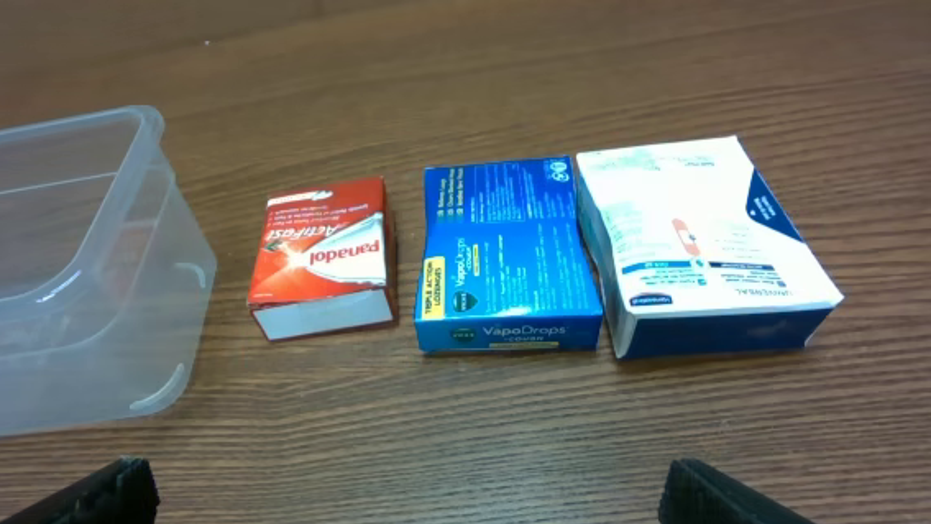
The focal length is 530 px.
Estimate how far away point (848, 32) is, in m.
0.38
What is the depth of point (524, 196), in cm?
27.6
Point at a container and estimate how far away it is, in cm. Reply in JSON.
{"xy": [41, 353], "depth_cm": 21.4}
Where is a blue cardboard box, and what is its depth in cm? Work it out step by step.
Pixel: (506, 289)
Endpoints: (424, 256), (583, 252)
Size in the image = sqrt((583 - 424)^2 + (256 - 252)^2) = 159 px
True size ≈ 7.4 cm
Depth = focal length * true size / size in the image = 530 * 7.4 / 159 = 24.7 cm
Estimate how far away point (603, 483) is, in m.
0.21
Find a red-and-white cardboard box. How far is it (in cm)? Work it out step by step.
Pixel: (324, 276)
Endpoints: (254, 270), (392, 248)
Size in the image = sqrt((392 - 254)^2 + (270 - 248)^2) = 140 px
True size ≈ 7.3 cm
Depth = focal length * true size / size in the image = 530 * 7.3 / 140 = 27.6 cm
